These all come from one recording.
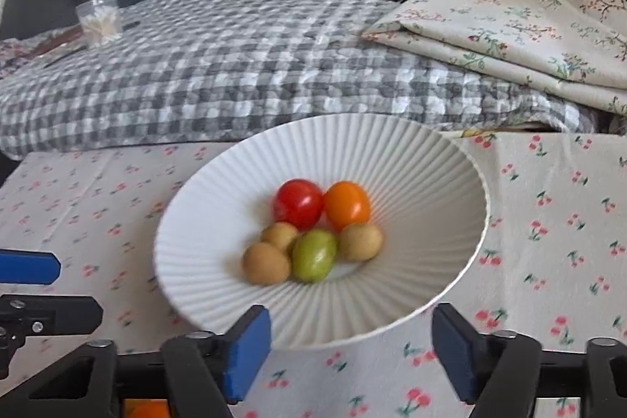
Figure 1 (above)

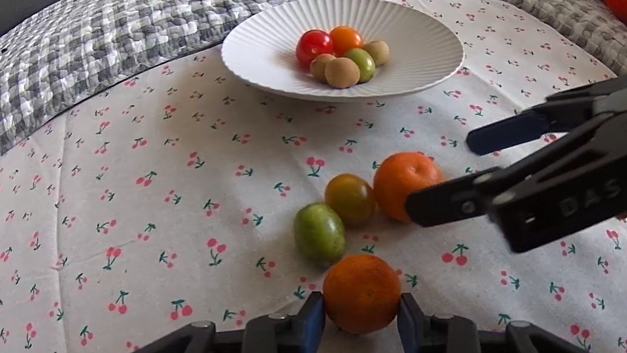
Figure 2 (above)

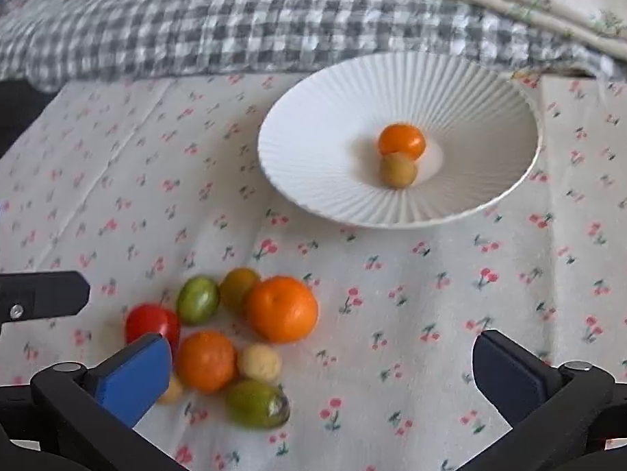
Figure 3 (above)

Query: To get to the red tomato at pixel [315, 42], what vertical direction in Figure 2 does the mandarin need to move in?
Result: up
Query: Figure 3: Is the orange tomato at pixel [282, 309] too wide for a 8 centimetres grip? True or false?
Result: false
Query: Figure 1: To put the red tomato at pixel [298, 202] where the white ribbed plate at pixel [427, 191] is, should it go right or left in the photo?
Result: right
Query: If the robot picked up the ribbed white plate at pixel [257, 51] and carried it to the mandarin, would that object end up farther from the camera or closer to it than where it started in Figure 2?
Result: closer
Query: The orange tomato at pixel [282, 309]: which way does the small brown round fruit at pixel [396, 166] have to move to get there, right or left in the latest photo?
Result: left
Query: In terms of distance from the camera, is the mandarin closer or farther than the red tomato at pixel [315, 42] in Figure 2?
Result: closer
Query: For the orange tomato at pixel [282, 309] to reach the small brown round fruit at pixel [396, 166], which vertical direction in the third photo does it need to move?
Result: up
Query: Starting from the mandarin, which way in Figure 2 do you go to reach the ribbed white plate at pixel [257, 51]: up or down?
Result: up
